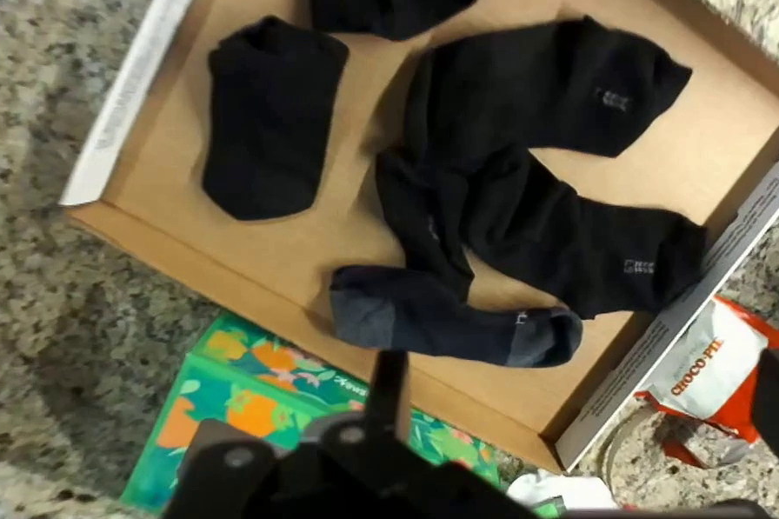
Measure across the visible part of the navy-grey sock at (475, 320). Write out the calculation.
Actual size ~ 18.7 cm
Opposite edges: (330, 301), (581, 334)
Size in the image = sqrt((581 - 330)**2 + (334 - 301)**2) = 253 px
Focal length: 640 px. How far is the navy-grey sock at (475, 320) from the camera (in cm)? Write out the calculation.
Depth = focal length * actual size / size in the image = 640 * 18.7 / 253 = 47.3 cm
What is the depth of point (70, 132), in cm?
42.5
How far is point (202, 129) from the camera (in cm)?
42.6
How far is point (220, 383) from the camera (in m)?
0.399
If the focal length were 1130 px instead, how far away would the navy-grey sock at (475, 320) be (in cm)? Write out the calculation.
Depth = focal length * actual size / size in the image = 1130 * 18.7 / 253 = 83.5 cm
